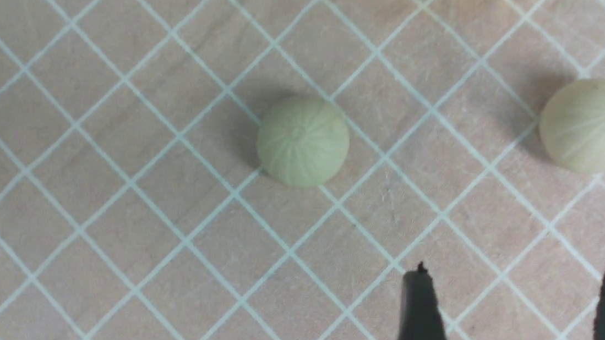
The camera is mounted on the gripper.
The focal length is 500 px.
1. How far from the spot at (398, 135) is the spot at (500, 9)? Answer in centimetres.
roughly 10.0 cm
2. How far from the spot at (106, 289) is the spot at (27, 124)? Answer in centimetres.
roughly 11.0 cm
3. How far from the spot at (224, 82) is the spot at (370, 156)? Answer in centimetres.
roughly 9.9 cm
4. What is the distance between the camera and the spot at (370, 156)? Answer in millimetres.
roughly 300 mm
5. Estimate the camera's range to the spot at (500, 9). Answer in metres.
roughly 0.306 m
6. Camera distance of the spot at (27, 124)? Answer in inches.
roughly 12.1 in
